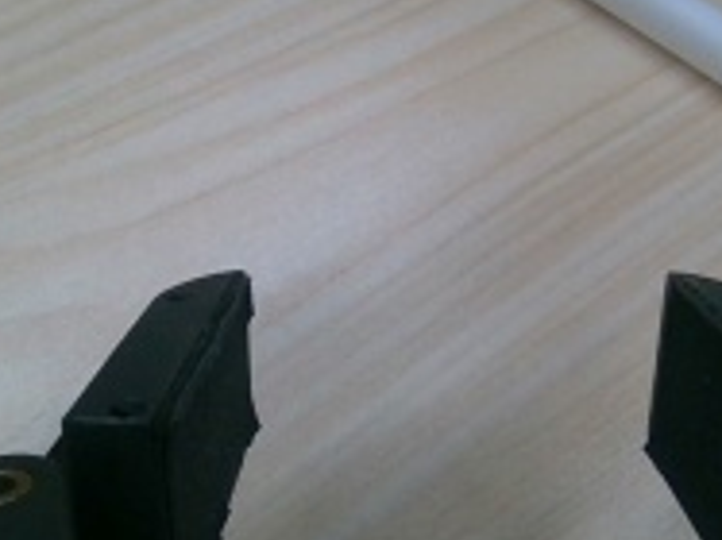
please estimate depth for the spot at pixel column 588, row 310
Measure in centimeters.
14.0 cm
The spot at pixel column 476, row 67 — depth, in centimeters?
16.4 cm
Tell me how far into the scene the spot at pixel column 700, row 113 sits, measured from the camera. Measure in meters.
0.162 m
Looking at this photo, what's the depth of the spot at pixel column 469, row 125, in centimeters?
15.7 cm
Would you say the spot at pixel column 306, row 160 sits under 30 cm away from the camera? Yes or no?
yes
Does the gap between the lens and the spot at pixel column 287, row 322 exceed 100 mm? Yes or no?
yes
